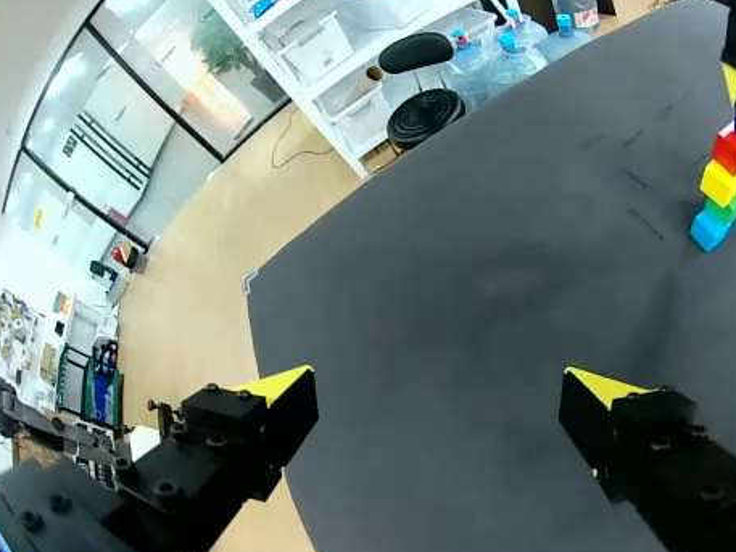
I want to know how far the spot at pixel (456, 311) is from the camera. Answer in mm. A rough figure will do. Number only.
337
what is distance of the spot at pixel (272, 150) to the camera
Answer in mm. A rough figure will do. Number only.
2537
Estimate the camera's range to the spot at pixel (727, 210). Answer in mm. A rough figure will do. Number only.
170
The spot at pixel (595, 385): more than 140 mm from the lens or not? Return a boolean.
False
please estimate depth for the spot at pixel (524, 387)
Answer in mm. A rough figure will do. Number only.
268
